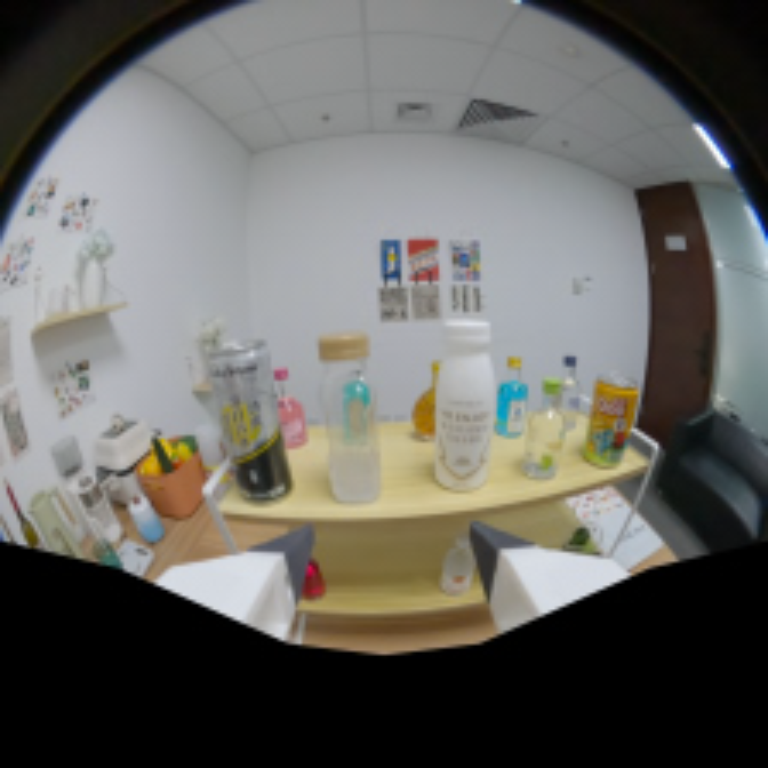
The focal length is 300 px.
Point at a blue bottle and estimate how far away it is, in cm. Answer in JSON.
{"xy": [512, 396], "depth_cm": 33.6}
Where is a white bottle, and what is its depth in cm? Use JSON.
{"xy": [464, 402], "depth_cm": 23.2}
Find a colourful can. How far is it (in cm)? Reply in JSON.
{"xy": [615, 402], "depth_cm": 23.0}
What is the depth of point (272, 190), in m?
1.73
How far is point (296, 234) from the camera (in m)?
1.83
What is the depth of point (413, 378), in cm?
212.4
